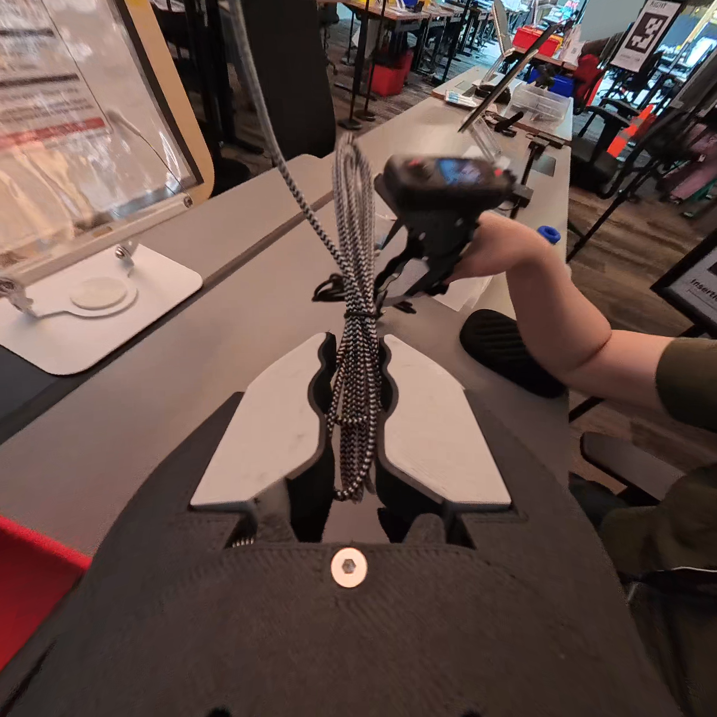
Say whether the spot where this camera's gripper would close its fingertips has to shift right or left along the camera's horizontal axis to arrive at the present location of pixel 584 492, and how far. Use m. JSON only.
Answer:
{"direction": "right", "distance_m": 0.412}

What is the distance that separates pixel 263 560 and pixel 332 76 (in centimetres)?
541.9

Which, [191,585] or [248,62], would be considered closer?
[191,585]

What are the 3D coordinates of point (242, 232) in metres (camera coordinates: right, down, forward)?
(-0.220, -0.239, 0.568)

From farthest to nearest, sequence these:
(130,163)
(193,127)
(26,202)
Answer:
1. (193,127)
2. (130,163)
3. (26,202)

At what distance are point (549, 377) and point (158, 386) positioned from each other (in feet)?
1.819

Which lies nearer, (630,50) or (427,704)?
(427,704)

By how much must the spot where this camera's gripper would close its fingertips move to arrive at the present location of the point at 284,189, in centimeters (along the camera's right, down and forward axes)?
(-16.9, -37.7, 54.6)

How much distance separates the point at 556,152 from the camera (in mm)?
1397

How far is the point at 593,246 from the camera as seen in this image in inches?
95.82

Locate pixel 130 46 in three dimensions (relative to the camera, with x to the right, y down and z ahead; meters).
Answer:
(-0.222, -0.303, 0.292)

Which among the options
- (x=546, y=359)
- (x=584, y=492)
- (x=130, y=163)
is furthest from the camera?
(x=584, y=492)

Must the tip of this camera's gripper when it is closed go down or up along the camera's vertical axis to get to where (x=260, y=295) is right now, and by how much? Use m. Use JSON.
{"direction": "up", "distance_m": 0.092}

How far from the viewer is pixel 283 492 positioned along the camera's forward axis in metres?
0.066

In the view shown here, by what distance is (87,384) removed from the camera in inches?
13.63

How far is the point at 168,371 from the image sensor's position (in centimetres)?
37.5

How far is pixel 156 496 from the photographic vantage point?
0.213ft

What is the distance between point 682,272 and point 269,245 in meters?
0.898

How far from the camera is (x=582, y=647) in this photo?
0.137 feet

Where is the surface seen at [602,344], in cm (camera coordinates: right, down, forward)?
(33.3, -2.0, 41.2)

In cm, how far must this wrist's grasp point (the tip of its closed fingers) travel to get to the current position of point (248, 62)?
14.9

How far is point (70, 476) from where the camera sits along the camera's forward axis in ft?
0.956

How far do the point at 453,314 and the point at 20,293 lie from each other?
0.587 m

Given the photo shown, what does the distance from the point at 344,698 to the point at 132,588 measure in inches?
1.54

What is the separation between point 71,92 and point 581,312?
57.9 centimetres

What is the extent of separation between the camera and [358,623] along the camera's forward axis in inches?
1.73

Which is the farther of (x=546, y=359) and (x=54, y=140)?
(x=546, y=359)
